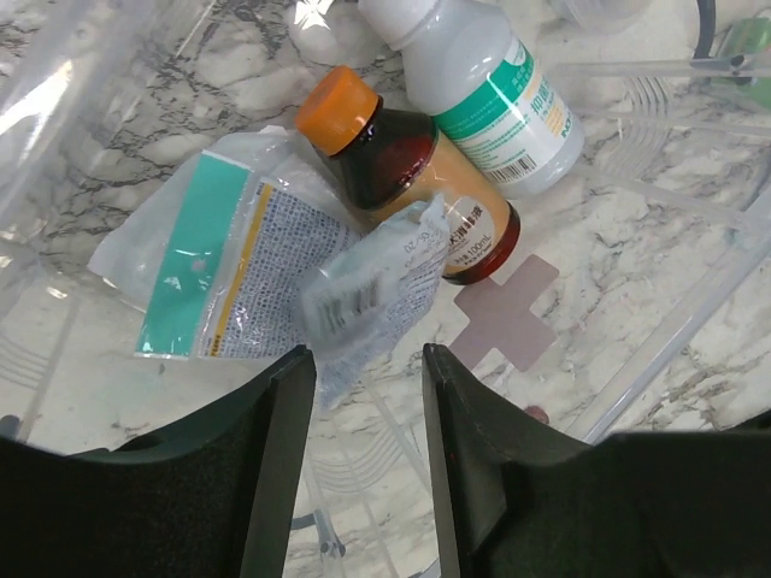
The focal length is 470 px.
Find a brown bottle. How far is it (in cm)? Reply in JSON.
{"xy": [398, 161], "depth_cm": 17.1}
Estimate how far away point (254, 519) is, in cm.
8.2
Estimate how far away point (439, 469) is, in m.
0.108
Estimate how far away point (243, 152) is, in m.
0.164
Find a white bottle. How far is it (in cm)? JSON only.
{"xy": [472, 77], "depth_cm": 16.8}
